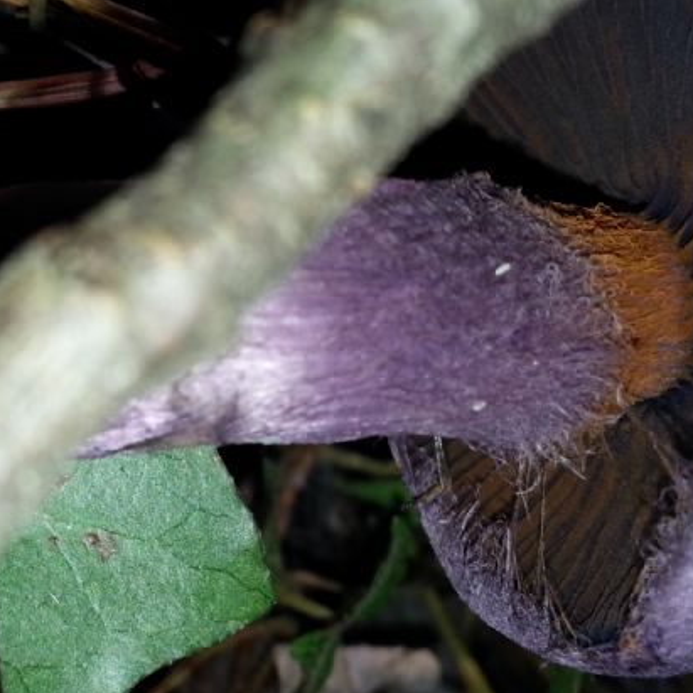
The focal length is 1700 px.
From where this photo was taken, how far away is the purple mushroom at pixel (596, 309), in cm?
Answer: 12.9 centimetres
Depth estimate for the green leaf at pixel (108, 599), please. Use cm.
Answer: 13.3 centimetres
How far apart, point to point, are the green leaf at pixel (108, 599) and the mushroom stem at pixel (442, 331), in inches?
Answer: 1.3 inches
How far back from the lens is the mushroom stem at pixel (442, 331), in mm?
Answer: 125 millimetres
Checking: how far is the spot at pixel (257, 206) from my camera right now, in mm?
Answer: 73 millimetres
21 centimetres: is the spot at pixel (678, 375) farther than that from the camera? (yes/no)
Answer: no
